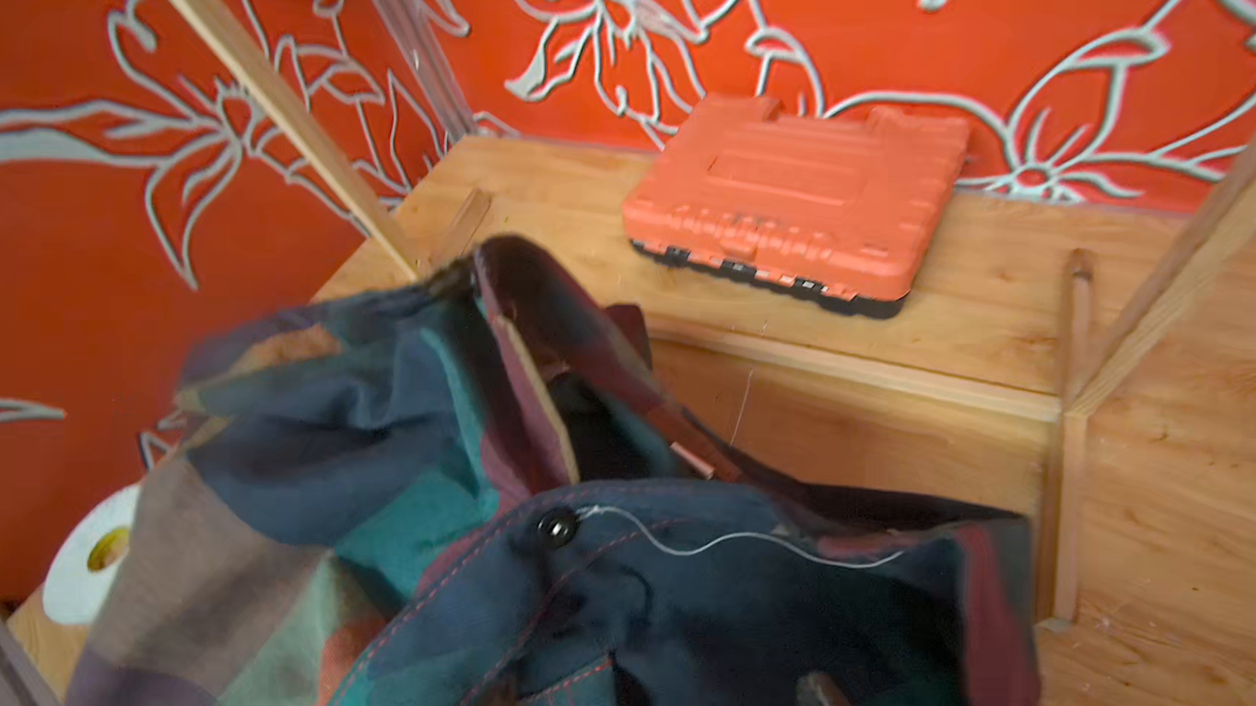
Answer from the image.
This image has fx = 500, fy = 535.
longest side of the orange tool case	261 mm.
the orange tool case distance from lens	417 mm.
